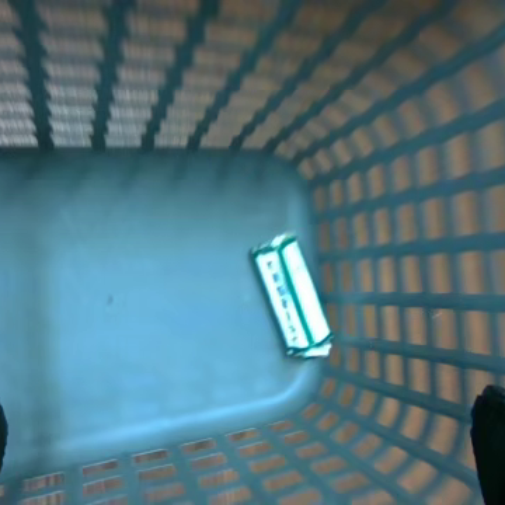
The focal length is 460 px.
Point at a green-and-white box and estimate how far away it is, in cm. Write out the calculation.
Pixel: (278, 260)
Opposite edges: (271, 240), (315, 357)
Size in pixels = √((315 − 271)² + (357 − 240)²) = 125 px
True size ≈ 10.1 cm
Distance = focal length × true size / size in pixels = 460 × 10.1 / 125 = 37.2 cm
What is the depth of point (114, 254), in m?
0.347
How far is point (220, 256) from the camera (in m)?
0.378
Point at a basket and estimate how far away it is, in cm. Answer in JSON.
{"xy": [61, 149], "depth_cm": 32.2}
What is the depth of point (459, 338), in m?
0.273
